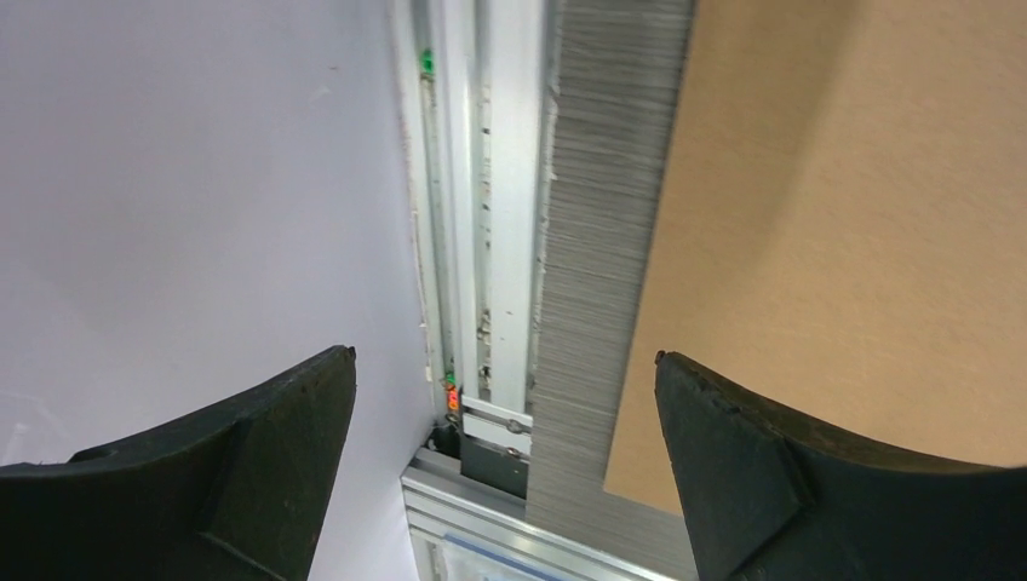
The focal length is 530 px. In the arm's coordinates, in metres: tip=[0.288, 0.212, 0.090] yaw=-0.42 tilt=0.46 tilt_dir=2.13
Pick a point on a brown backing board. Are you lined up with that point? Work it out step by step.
Brown backing board: at (836, 277)
Where the gripper would land: (577, 237)
Error right in the picture ≈ 0.090 m
Error up in the picture ≈ 0.004 m
Picture right, in the arm's axes = (cos(yaw), sin(yaw)) = (cos(-0.42), sin(-0.42)) = (0.913, -0.408)
Picture up, in the arm's axes = (-sin(yaw), cos(yaw)) = (0.408, 0.913)
Move = error right · picture right + error up · picture up = 0.090 · (0.913, -0.408) + 0.004 · (0.408, 0.913) = (0.084, -0.033) m
Goal = tip + move = (0.288, 0.212) + (0.084, -0.033) = (0.372, 0.179) m
Length of the move = √(0.084² + (-0.033)²) = 0.090 m
Lined up (within 0.02 m)? 0.090 ≥ 0.02, so no
